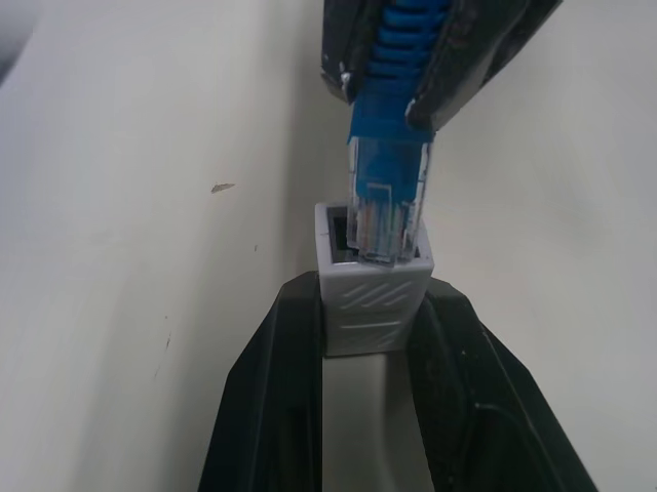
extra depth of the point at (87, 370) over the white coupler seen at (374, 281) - 2.4 cm
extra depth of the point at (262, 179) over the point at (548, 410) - 6.4 cm
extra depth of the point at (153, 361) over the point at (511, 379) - 3.4 cm
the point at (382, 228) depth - 6.6 cm
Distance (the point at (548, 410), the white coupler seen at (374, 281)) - 3.3 cm
